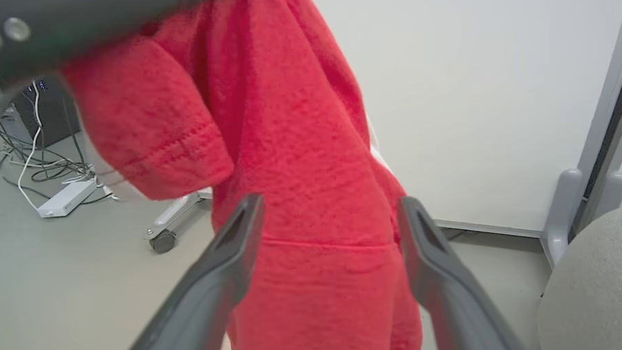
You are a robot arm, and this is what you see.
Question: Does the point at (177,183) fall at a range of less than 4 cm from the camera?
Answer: No

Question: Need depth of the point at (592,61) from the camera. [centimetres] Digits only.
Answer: 52.5

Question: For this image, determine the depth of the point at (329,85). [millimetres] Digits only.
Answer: 118

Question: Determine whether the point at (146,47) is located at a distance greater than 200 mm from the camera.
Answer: No

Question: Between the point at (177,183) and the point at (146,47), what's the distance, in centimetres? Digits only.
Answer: 3.9

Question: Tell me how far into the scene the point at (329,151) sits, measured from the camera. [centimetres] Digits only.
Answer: 11.7

